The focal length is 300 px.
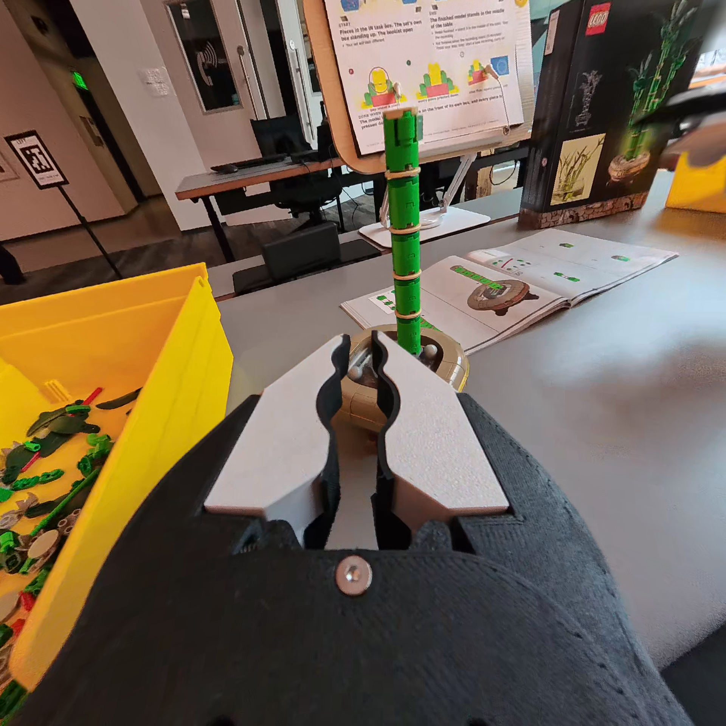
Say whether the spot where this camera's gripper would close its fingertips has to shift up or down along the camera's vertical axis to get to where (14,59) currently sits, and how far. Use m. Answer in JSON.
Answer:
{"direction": "up", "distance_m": 4.194}

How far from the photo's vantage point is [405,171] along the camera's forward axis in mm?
146

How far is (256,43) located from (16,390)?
4.64 m

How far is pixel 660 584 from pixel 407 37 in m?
0.62

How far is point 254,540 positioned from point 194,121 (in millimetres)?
4674

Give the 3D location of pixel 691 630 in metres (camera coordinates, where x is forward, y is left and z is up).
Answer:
(0.129, -0.139, -0.113)

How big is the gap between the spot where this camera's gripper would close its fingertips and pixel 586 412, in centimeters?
18.3

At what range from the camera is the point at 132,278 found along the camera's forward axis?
0.28m

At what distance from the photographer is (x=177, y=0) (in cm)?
284.2

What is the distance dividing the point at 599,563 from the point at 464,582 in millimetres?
27

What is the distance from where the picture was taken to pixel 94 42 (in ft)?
9.48

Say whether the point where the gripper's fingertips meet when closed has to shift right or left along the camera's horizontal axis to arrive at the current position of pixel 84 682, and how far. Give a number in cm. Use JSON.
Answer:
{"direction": "left", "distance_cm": 3.6}

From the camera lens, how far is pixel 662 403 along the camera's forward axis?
0.22 m

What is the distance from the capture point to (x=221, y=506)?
0.07 meters

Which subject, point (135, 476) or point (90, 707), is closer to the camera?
point (90, 707)

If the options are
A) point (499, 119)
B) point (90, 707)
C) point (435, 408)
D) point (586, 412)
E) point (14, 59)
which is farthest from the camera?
point (14, 59)

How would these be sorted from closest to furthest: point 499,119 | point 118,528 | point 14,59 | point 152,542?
point 152,542 < point 118,528 < point 499,119 < point 14,59

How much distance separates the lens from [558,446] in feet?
0.67

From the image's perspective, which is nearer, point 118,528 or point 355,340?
point 118,528

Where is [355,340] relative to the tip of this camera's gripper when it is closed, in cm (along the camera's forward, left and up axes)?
(8.7, 0.5, 0.3)

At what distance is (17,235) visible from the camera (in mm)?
4981

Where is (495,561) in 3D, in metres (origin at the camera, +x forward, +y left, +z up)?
(0.055, -0.024, -0.036)

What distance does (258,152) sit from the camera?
140.61 inches

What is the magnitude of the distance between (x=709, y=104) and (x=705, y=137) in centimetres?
6.5

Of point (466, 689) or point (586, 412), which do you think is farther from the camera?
point (586, 412)

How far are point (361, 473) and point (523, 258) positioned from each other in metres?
0.39

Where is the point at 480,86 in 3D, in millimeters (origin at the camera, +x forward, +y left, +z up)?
(462, -179, 420)
